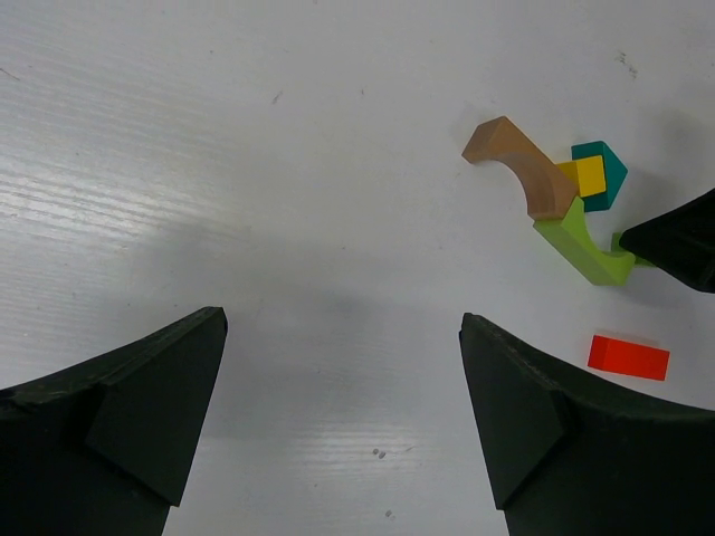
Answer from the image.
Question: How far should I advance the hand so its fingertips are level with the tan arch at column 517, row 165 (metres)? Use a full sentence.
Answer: Looking down the gripper's axis, the fingertips are behind the tan arch at column 517, row 165 by 0.152m.

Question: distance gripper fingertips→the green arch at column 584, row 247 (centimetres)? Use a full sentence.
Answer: The separation between the fingertips and the green arch at column 584, row 247 measures 21.4cm.

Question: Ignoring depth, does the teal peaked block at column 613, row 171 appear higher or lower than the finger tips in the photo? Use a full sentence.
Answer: The teal peaked block at column 613, row 171 is higher in the photo.

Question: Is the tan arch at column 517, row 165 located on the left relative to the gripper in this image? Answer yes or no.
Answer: no

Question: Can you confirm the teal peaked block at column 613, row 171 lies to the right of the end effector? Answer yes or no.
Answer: yes

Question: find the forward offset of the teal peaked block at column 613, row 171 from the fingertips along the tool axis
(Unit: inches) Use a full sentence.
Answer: The approach-axis offset between the TCP and the teal peaked block at column 613, row 171 is 6.4in.

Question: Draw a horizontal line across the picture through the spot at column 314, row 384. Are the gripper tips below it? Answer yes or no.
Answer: No.

